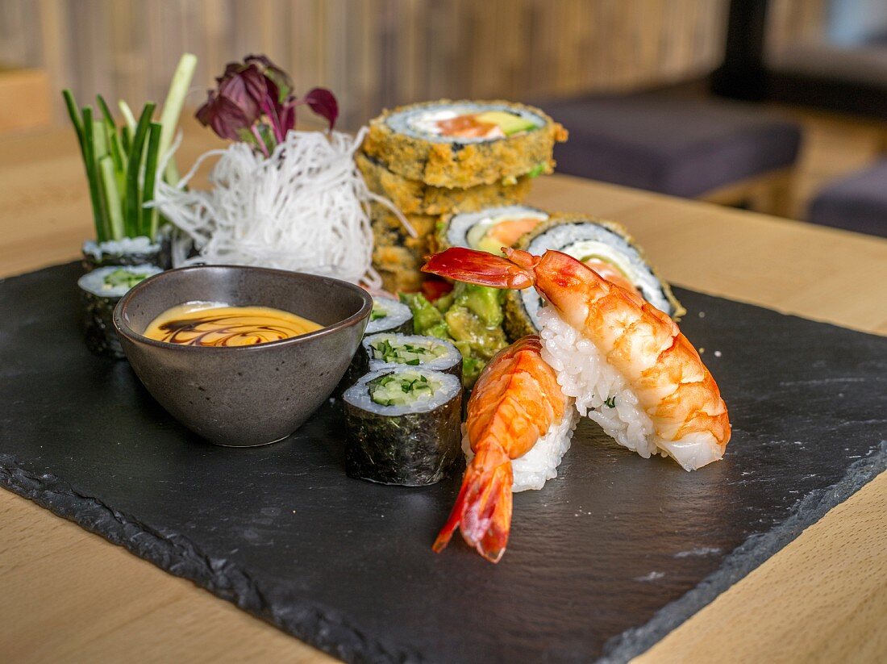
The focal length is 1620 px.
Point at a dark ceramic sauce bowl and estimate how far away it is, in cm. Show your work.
Pixel: (245, 372)
Opposite edges: (126, 356), (358, 344)
Size in the image = sqrt((358 - 126)**2 + (356 - 344)**2) = 232 px
True size ~ 6.0 cm
Depth = focal length * true size / size in the image = 1620 * 6.0 / 232 = 41.9 cm
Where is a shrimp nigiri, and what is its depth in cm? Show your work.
Pixel: (611, 354)
Opposite edges: (446, 250), (723, 448)
Size in the image = sqrt((723 - 446)**2 + (448 - 250)**2) = 340 px
True size ~ 8.7 cm
Depth = focal length * true size / size in the image = 1620 * 8.7 / 340 = 41.5 cm
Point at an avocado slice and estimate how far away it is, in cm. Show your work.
Pixel: (506, 122)
Opposite edges: (477, 115), (535, 127)
Size in the image = sqrt((535 - 477)**2 + (127 - 115)**2) = 59 px
True size ~ 1.9 cm
Depth = focal length * true size / size in the image = 1620 * 1.9 / 59 = 52.2 cm
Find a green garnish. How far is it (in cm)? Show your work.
Pixel: (127, 158)
Opposite edges: (106, 240), (183, 55)
Size in the image = sqrt((183 - 106)**2 + (240 - 55)**2) = 200 px
True size ~ 6.3 cm
Depth = focal length * true size / size in the image = 1620 * 6.3 / 200 = 51.0 cm
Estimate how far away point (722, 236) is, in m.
0.620
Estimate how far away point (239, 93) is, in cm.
50.0
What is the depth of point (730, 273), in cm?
58.0
